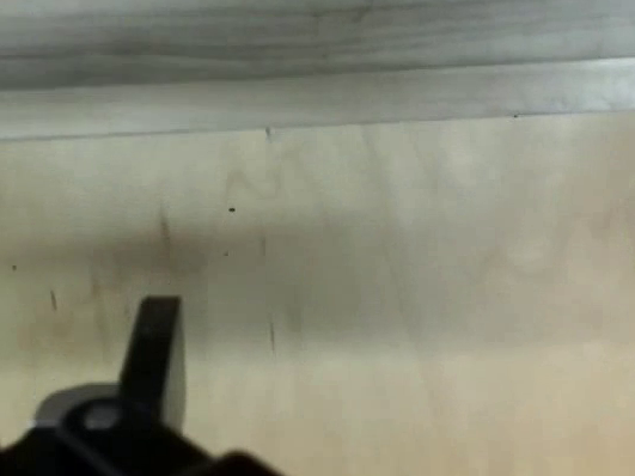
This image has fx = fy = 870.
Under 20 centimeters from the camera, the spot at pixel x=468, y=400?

no

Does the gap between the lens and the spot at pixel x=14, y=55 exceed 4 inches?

yes

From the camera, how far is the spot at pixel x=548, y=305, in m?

Its depth is about 0.301 meters.

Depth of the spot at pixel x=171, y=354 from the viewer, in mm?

That's 131 millimeters.

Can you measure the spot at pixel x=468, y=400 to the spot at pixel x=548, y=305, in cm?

My estimate is 4.3 centimeters.

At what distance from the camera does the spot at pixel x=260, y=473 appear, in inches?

I'd say 3.7 inches.

